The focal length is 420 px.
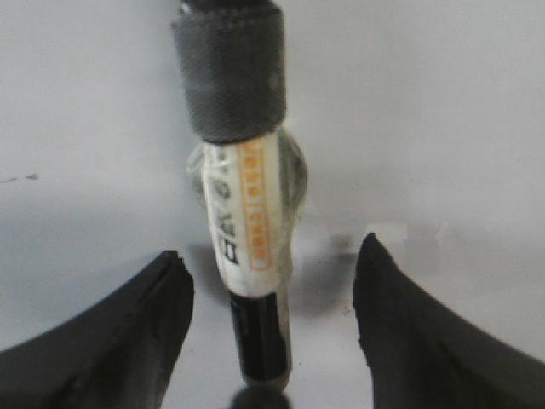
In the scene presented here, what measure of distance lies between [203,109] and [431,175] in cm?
6.9

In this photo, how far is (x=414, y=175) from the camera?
0.376 feet

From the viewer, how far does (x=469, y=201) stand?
12.0 centimetres

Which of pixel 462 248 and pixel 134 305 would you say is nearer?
pixel 134 305

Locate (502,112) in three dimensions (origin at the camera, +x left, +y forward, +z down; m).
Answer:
(-0.058, 0.107, -0.018)

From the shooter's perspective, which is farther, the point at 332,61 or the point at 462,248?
the point at 462,248

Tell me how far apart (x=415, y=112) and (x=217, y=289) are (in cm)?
7.9

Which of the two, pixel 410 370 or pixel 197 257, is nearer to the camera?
pixel 410 370

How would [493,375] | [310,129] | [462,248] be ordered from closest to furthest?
[493,375] < [310,129] < [462,248]

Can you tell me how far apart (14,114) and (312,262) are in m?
0.089

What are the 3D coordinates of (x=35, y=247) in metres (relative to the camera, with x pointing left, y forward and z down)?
(0.067, 0.119, 0.018)

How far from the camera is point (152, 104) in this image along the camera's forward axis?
0.330 ft

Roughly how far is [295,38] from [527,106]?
0.202 feet

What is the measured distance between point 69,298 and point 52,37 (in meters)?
0.079

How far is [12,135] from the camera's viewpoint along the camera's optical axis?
10.2 centimetres

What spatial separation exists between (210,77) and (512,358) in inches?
2.72

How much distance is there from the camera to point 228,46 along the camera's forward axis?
0.231 ft

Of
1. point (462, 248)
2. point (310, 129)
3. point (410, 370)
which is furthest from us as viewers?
point (462, 248)

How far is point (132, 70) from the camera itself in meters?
0.096

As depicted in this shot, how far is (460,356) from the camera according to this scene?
6.9cm

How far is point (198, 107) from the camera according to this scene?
77 millimetres

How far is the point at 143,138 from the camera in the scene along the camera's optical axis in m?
0.105

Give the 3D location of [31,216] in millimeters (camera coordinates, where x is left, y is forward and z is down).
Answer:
(66, 114, 8)
